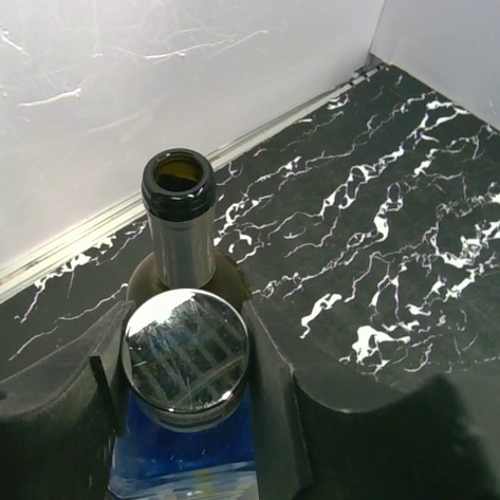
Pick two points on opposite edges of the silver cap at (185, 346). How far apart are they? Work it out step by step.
Physical span ≈ 3.7 cm
Edges: (185, 289), (185, 431)
Span in pixels = 431 - 289 = 142 px
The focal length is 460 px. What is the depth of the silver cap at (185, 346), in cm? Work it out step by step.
Depth = focal length · physical span / span in pixels = 460 · 3.7 / 142 = 12.0 cm
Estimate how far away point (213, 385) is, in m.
0.114
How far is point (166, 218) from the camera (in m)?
0.174
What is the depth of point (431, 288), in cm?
46.5
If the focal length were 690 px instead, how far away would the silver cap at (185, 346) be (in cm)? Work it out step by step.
Depth = focal length · physical span / span in pixels = 690 · 3.7 / 142 = 18.0 cm
